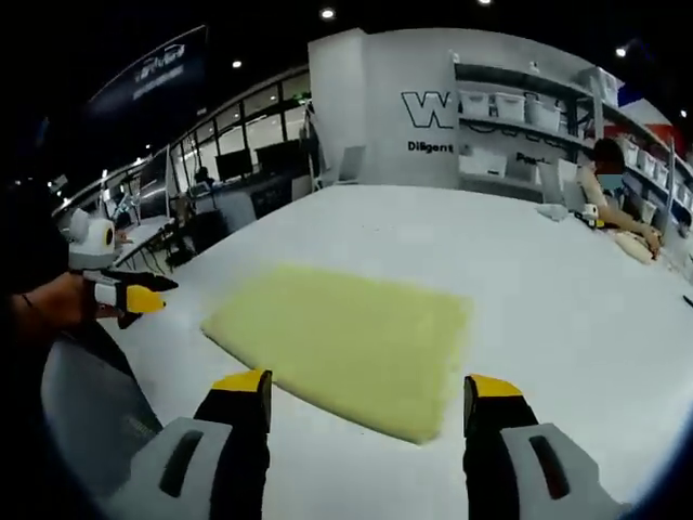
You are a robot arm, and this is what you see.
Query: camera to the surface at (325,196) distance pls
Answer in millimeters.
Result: 982mm
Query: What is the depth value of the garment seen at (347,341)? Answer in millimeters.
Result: 280mm
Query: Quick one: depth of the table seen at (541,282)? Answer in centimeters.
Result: 33.4cm
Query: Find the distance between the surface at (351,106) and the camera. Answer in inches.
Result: 81.3in
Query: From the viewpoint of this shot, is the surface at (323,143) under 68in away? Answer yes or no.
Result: no
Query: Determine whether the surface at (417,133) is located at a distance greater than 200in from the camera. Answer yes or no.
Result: no
